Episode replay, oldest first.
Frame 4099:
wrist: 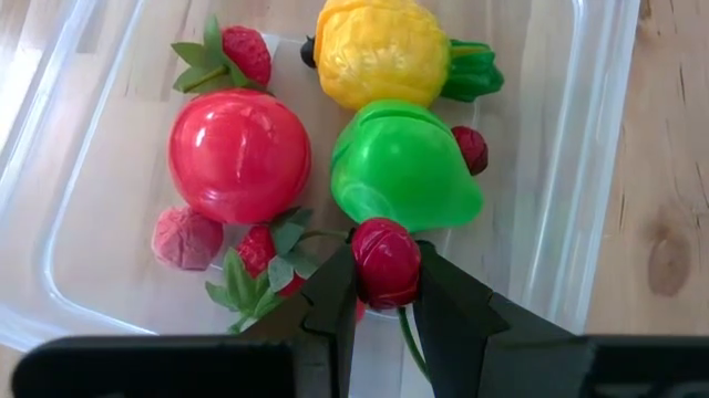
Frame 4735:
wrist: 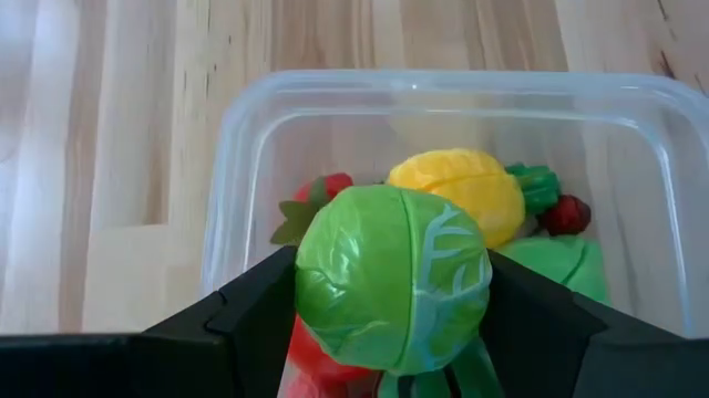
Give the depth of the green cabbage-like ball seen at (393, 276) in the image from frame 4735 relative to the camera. roughly 78 millimetres
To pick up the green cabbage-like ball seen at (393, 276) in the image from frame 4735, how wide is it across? roughly 48 millimetres
